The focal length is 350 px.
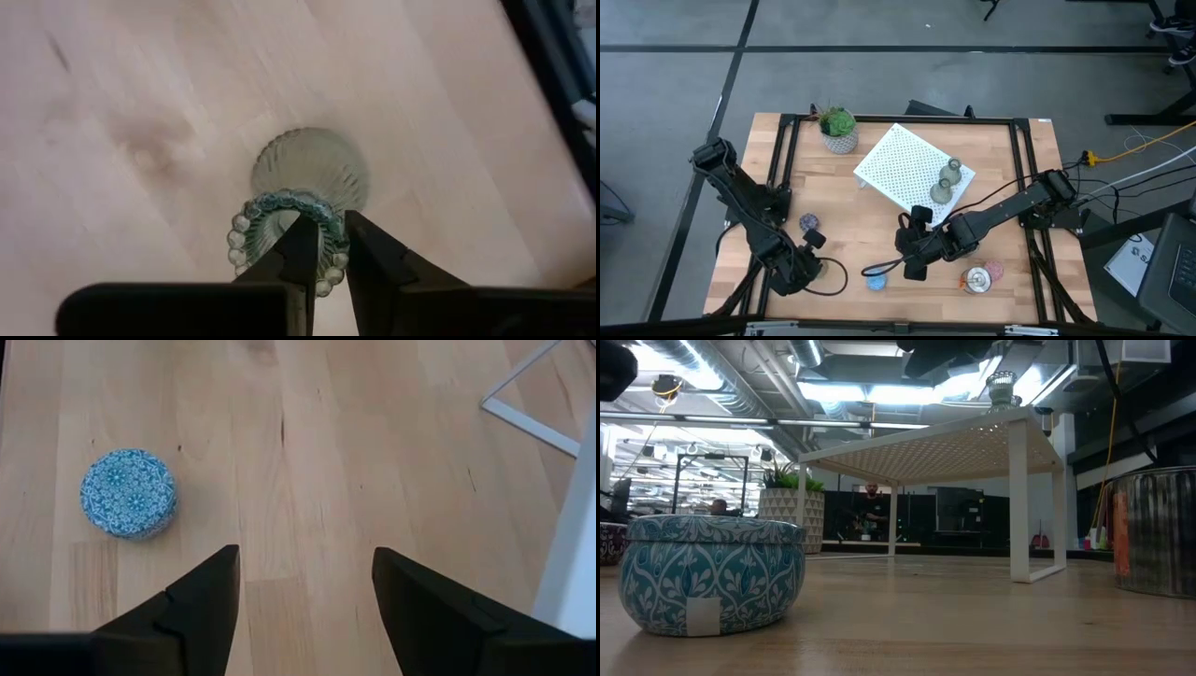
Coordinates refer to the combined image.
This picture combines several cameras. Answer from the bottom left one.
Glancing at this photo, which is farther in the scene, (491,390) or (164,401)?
(491,390)

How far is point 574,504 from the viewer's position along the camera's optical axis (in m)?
0.15

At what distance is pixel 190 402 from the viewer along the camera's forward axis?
29.8 cm

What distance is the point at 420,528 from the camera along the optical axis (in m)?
0.30

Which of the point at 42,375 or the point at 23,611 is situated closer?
the point at 23,611

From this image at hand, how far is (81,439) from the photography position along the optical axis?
0.903 ft

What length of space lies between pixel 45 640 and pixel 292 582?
9.61 inches

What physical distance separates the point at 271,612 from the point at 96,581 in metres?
0.13

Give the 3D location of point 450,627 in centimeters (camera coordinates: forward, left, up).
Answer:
(6.9, -2.9, -2.3)

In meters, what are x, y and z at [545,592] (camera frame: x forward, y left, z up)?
(0.145, -0.098, -0.034)

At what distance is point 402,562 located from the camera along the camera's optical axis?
94 mm

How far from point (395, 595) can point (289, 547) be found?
191 mm

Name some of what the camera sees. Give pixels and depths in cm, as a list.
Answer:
- blue holder (127, 492): 23.1 cm

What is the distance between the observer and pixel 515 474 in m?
0.33

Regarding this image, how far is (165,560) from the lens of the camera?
0.26m

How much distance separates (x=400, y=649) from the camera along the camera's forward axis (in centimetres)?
9.1

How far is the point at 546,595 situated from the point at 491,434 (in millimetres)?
234

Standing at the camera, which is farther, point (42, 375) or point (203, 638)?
point (42, 375)
